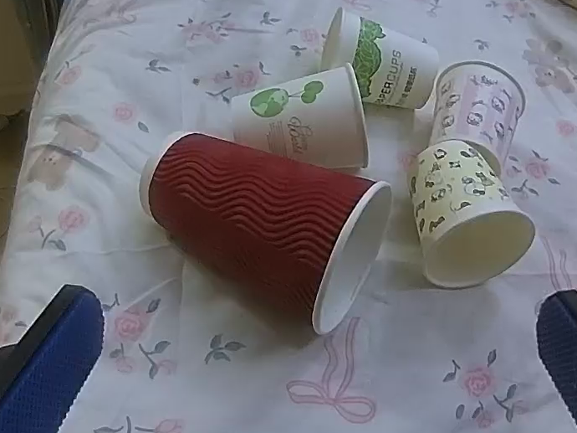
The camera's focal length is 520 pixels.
To tow the pink-patterned cup at (480, 100) toward the nearer side edge of the picture, do you pull it left? no
Trimming the picture strip by strip from its bottom, does the yellow-patterned cup at (475, 233) survive longer than the pink-patterned cup at (480, 100)? no
If this photo were mirrored horizontally, which would appear on the left, the red ribbed paper cup at (289, 229) or the pink-patterned cup at (480, 100)? the pink-patterned cup
